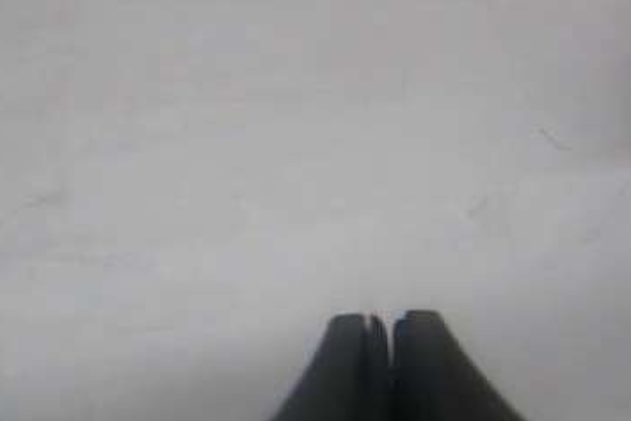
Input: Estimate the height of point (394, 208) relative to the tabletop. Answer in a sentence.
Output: Relative to the tabletop, the height of point (394, 208) is 0.0 cm.
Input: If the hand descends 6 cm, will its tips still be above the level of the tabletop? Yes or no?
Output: yes
